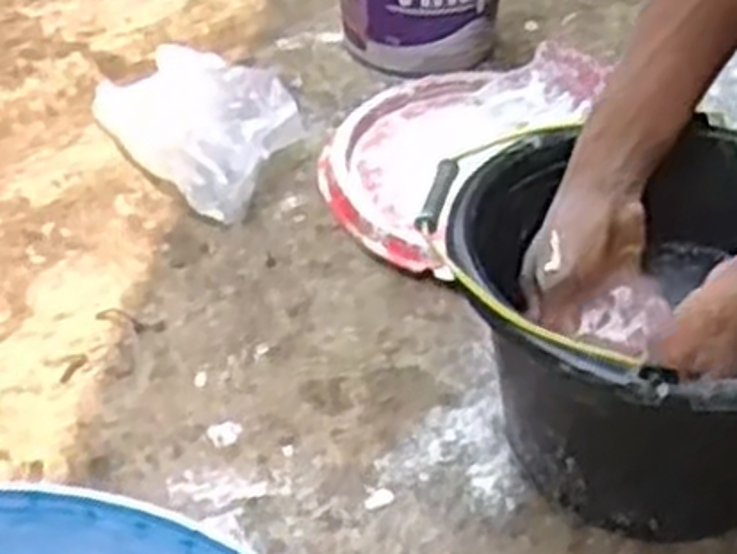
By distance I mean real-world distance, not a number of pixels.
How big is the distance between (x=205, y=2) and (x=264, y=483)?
26.00 inches

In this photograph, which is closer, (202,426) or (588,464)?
(588,464)

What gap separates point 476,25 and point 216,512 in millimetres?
597

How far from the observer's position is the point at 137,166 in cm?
122.6

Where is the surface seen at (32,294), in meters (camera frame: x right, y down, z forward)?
(-0.272, 0.013, 1.102)

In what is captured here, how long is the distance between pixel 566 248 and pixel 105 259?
421 mm

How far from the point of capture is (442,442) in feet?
3.216

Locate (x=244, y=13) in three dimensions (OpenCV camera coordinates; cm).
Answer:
(-13.4, -28.5, 142.2)

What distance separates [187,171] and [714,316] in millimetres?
520

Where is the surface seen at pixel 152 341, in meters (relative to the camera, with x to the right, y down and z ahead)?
(-0.169, 0.049, 1.060)

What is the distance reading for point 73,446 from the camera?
98.2cm

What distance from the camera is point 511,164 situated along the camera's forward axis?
93.6 cm

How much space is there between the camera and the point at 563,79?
130.3cm

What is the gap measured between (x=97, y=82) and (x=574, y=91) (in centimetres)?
47.5

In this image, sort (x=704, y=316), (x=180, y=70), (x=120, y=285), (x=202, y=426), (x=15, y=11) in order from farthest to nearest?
(x=15, y=11)
(x=180, y=70)
(x=120, y=285)
(x=202, y=426)
(x=704, y=316)

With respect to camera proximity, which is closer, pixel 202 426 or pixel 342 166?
pixel 202 426

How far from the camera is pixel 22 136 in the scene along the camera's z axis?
1.276 metres

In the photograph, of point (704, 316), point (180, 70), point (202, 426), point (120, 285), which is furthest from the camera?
point (180, 70)

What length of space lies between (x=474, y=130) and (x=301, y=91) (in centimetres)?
20.7

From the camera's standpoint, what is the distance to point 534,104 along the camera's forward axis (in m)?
1.252

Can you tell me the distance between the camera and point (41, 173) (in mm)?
1225

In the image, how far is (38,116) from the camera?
129.6 centimetres

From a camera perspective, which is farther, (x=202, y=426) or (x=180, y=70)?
(x=180, y=70)
